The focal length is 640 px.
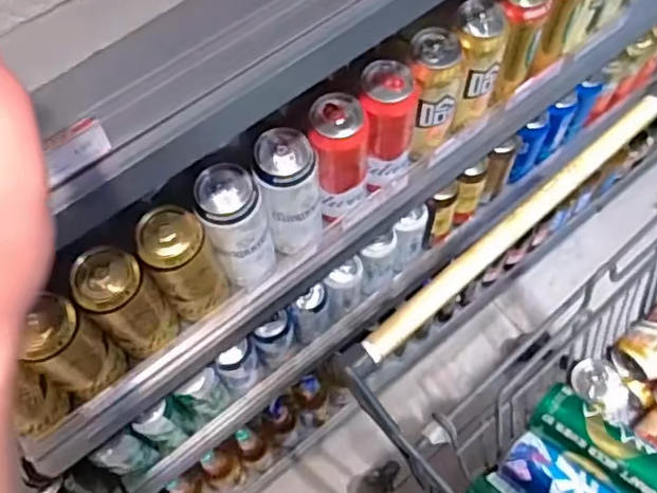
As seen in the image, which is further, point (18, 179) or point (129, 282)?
point (129, 282)

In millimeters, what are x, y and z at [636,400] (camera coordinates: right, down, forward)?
(410, 205, 856)

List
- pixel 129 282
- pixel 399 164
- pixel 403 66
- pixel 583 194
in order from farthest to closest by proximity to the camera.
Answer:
pixel 583 194 → pixel 399 164 → pixel 403 66 → pixel 129 282

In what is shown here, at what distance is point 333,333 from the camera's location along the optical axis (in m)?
1.082

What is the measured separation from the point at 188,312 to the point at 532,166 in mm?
761

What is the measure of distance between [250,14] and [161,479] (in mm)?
805

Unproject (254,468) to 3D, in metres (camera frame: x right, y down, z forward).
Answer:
(-0.150, 0.449, 1.303)

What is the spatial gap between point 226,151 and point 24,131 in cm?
41.1

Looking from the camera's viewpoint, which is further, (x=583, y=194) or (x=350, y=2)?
(x=583, y=194)

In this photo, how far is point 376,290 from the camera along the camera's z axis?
3.581ft

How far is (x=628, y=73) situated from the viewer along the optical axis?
116.8 centimetres

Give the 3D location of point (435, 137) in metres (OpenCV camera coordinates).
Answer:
(0.128, -0.131, 0.769)

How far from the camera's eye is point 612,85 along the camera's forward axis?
116.4 centimetres

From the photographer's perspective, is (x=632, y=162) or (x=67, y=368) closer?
(x=67, y=368)

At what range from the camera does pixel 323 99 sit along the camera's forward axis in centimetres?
64.2

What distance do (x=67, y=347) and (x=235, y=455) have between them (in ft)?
2.413

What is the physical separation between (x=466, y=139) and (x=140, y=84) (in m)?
0.494

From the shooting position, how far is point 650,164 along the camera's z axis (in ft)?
5.291

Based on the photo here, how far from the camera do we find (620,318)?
793 millimetres

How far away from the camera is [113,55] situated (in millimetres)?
423

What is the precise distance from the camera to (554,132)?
1.126 metres

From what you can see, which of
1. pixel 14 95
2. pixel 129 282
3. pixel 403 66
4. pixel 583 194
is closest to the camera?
pixel 14 95

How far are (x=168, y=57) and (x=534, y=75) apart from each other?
53.9cm
